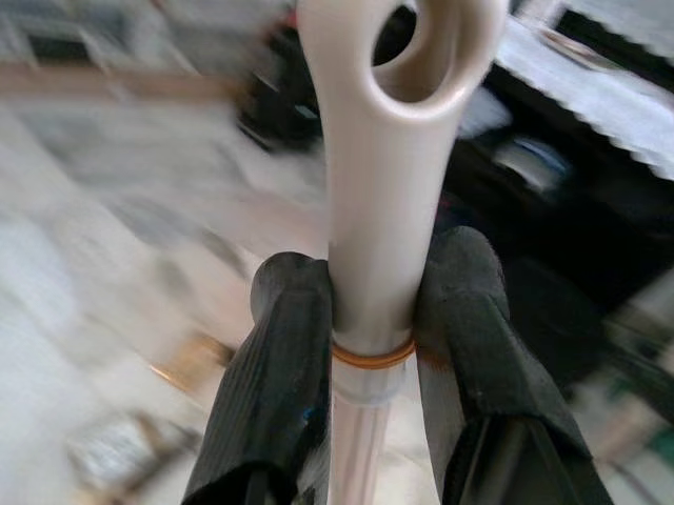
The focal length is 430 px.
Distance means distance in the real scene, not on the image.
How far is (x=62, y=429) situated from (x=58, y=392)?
0.241ft

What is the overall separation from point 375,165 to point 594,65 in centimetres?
130.3

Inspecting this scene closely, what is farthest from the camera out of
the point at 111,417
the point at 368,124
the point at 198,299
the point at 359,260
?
the point at 198,299

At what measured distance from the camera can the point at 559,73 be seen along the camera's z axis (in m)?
1.142

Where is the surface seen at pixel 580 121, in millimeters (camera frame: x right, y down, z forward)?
(642, -341, 1140)

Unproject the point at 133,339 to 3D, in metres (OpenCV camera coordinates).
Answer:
(-0.445, 0.194, 0.924)

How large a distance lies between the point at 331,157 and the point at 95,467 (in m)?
0.867

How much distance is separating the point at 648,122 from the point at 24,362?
4.876ft

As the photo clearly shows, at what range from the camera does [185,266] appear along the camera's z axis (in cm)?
109.1

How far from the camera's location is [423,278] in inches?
3.70

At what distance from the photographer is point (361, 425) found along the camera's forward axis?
0.353 ft

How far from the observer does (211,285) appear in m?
1.078

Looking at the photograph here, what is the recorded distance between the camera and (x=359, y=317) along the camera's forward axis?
9.9 cm

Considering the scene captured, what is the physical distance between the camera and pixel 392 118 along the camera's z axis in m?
0.062

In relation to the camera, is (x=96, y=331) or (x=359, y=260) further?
(x=96, y=331)

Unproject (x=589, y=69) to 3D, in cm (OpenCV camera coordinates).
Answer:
(64.3, -46.3, 110.5)

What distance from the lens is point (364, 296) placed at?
0.097 m

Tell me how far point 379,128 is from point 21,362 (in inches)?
40.30

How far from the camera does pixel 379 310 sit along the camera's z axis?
100mm

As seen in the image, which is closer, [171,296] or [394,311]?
[394,311]

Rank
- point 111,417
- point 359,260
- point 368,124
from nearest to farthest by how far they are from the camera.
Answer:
point 368,124
point 359,260
point 111,417

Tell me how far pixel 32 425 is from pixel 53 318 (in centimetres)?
21.7

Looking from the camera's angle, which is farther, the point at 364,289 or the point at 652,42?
the point at 652,42
